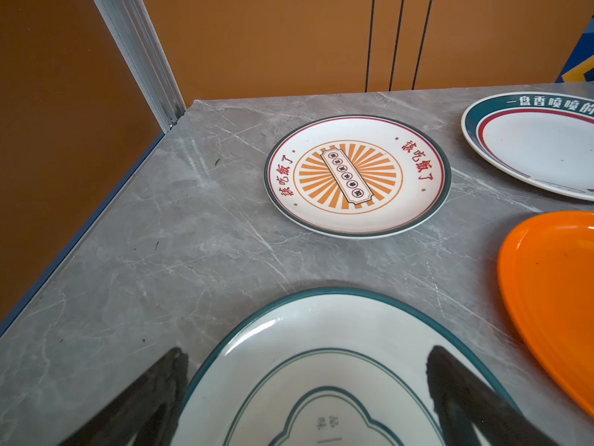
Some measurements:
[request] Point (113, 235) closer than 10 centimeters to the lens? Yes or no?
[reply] no
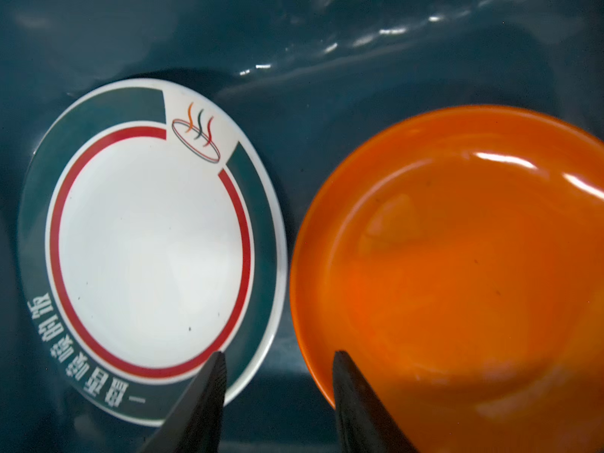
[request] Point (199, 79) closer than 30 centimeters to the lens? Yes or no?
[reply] yes
